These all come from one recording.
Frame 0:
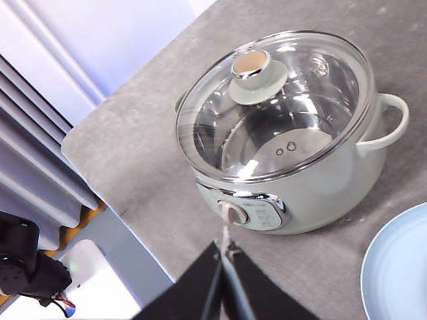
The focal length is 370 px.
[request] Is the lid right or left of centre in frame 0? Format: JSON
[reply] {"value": "right"}
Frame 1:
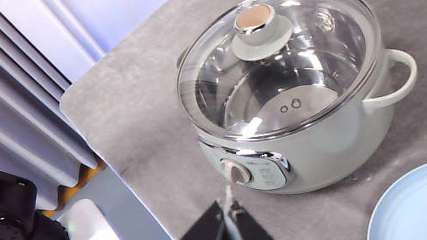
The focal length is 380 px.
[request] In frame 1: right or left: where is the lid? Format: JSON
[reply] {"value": "right"}
